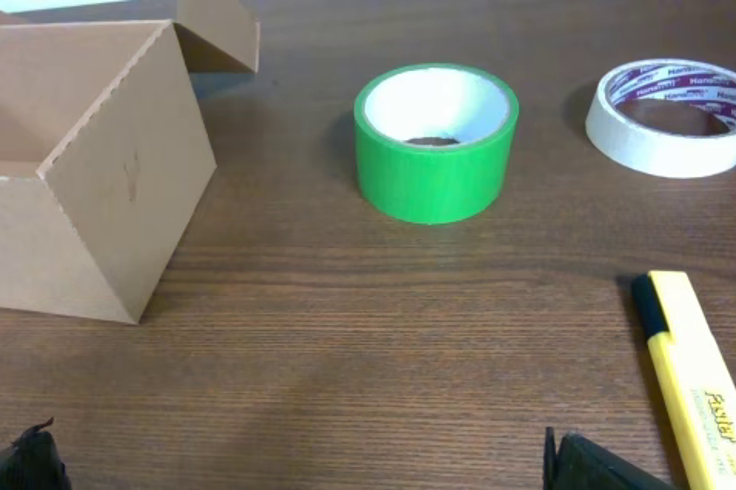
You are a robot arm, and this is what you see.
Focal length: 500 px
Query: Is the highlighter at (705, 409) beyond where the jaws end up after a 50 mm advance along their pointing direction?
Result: yep
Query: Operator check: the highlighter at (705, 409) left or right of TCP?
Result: right
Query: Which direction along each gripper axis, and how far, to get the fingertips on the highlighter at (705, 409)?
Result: right: 154 mm, down: 56 mm and forward: 82 mm
